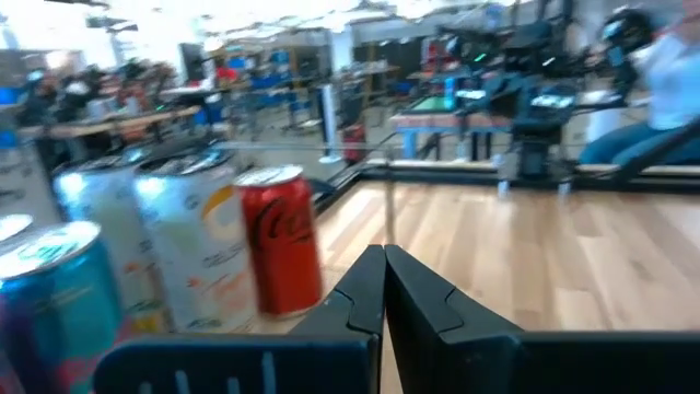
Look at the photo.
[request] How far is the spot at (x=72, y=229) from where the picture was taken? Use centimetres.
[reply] 18.2 centimetres from the camera.
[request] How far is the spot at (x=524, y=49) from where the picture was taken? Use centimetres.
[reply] 52.3 centimetres from the camera.
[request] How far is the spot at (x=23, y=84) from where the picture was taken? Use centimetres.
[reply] 320.4 centimetres from the camera.
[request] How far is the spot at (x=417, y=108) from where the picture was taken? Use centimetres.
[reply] 191.9 centimetres from the camera.
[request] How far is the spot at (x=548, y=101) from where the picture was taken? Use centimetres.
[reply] 50.4 centimetres from the camera.
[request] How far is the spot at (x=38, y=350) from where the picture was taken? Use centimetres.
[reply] 15.4 centimetres from the camera.
